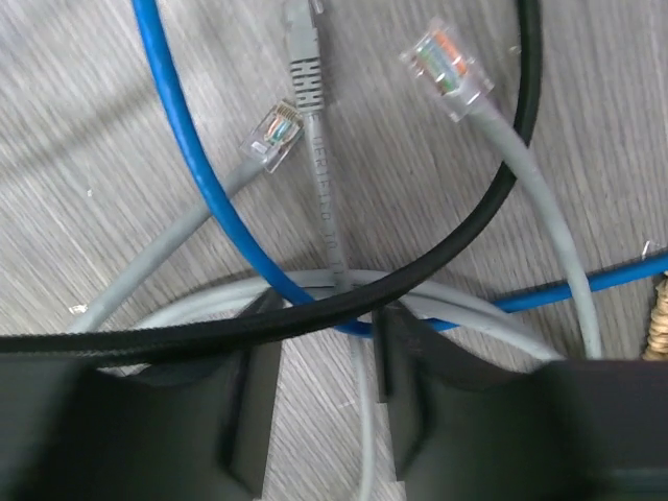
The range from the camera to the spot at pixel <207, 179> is 4.2 inches.
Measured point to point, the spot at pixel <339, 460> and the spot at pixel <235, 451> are 6.0 inches apart.
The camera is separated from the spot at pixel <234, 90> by 5.4 inches.
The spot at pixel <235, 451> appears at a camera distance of 3.0 inches.
